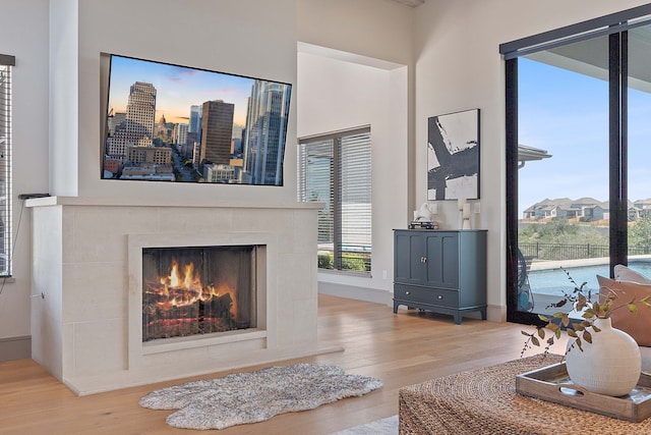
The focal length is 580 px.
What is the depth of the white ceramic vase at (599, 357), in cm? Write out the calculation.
Endpoints: (608, 317), (608, 395)
True size ≈ 25.4 cm
Size in the image = 395 - 317 = 78 px
Depth = focal length × true size / size in the image = 580 × 25.4 / 78 = 188.9 cm
